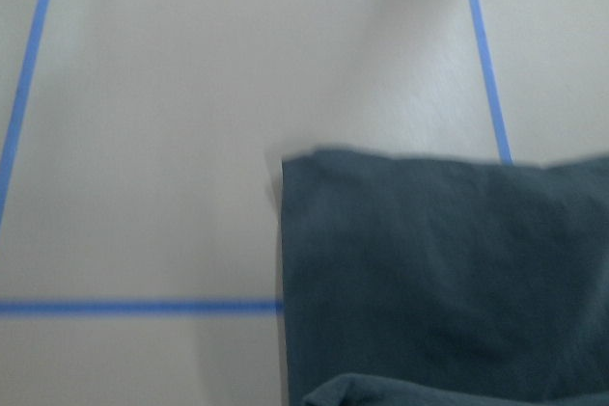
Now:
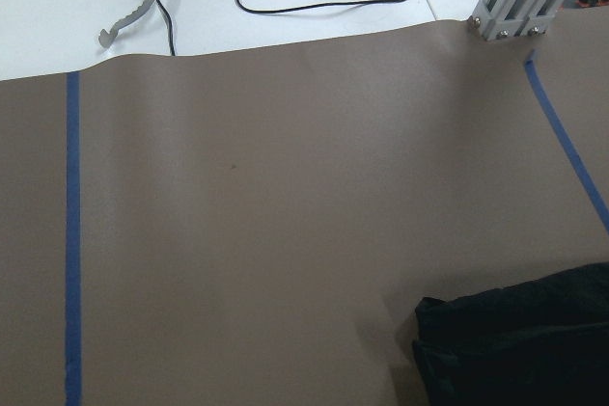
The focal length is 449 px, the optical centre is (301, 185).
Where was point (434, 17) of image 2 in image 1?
out of view
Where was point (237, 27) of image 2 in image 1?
out of view
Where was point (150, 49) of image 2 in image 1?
out of view
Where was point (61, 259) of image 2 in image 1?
[27, 40]
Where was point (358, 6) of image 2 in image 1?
out of view
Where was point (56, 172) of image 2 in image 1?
out of view
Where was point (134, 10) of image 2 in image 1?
out of view
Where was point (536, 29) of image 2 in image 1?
out of view
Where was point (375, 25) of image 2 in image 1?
out of view
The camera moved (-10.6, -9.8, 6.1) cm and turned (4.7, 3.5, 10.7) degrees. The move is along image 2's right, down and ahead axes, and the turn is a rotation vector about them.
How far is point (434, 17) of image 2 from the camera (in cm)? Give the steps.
Same point in image 1: out of view, so can't triangulate
Depth by eye ≈ 58.3 cm
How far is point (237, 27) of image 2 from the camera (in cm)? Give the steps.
Same point in image 1: out of view, so can't triangulate
Depth by eye ≈ 55.5 cm
